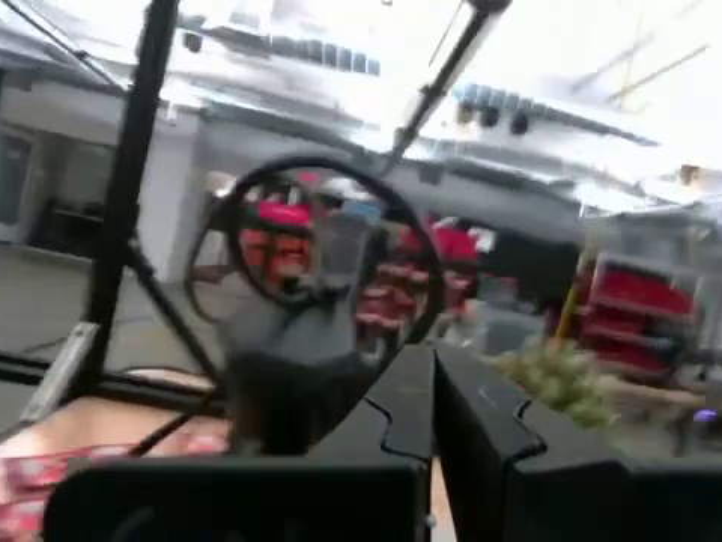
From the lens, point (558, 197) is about 4.0 m away.
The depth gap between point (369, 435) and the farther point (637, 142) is 3.7 m.
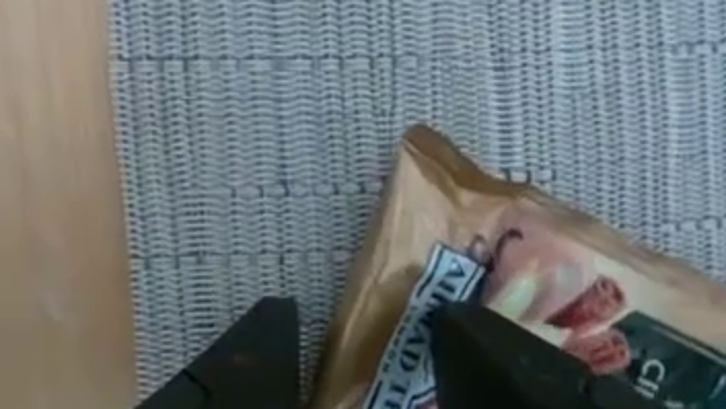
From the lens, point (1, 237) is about 0.1 m away.
